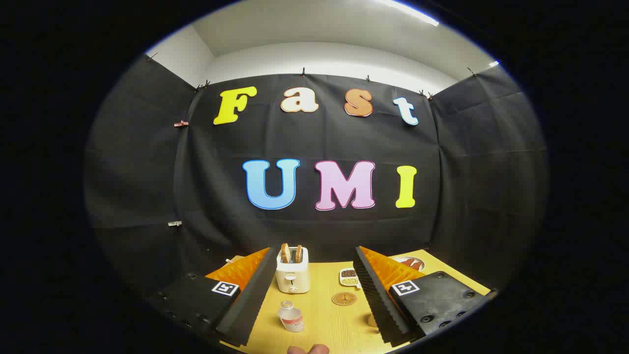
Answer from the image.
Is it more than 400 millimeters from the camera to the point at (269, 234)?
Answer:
yes
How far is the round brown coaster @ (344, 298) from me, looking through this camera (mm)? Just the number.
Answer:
422
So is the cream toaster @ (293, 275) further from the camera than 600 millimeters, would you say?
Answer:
no
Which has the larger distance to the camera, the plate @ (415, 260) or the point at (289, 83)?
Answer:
point at (289, 83)
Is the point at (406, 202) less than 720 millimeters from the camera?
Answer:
no
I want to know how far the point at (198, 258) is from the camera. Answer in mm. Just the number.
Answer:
704
